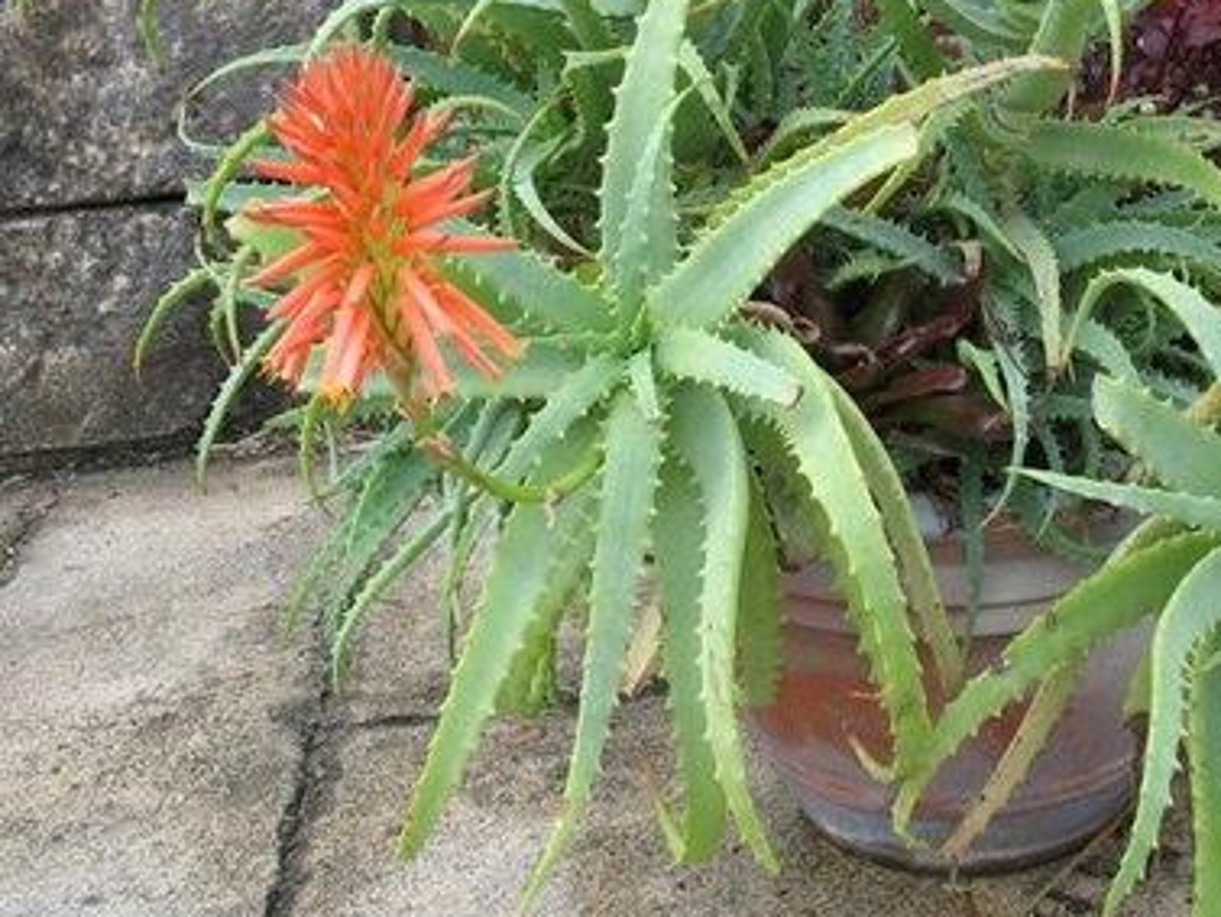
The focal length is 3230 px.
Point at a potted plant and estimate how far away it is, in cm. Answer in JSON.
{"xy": [701, 225], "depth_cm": 226.1}
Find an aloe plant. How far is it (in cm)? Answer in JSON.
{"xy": [659, 452], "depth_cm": 196.5}
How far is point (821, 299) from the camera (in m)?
2.213
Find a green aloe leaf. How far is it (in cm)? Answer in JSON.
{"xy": [610, 607], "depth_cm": 193.1}
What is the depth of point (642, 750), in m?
2.609
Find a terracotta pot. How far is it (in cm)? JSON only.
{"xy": [856, 714], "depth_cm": 229.2}
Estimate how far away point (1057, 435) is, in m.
2.266
